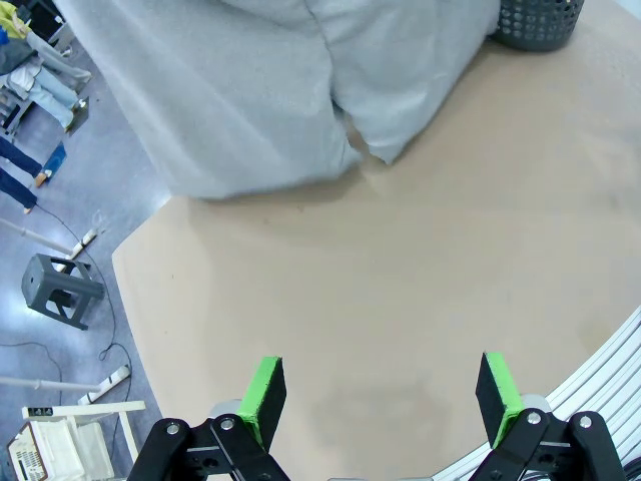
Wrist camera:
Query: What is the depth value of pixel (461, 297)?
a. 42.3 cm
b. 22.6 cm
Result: a
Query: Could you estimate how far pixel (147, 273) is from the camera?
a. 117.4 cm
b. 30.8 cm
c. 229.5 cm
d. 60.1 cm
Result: d
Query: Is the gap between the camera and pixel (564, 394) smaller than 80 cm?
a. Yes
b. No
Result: a
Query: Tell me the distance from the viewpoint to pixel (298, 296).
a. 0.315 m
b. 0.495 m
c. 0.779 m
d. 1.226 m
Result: b
